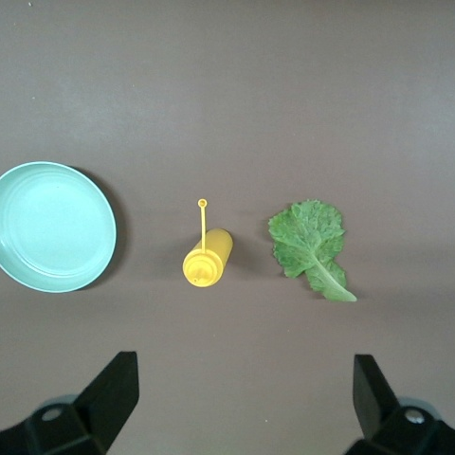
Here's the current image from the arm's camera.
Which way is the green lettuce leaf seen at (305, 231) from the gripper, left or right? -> right
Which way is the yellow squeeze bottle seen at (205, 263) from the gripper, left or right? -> left
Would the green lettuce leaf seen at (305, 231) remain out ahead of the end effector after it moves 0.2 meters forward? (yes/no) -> yes
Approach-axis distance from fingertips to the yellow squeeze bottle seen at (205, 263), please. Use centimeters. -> 25.7 centimeters
